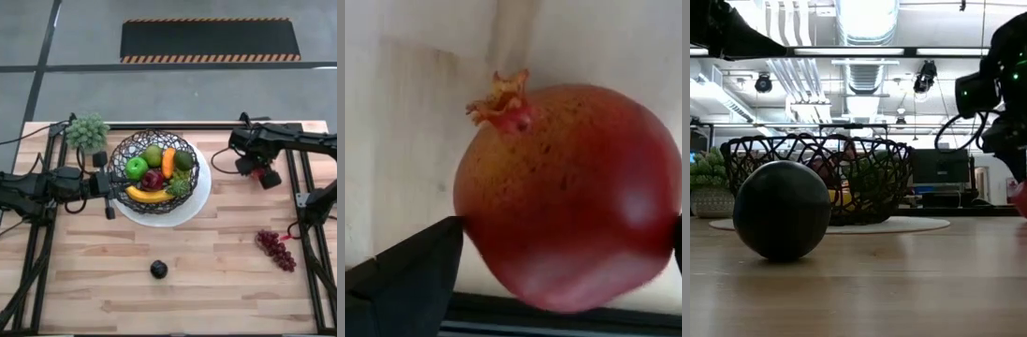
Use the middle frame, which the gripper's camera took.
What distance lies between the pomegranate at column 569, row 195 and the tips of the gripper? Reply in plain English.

The pomegranate at column 569, row 195 is located 24 mm from the end effector's fingertips.

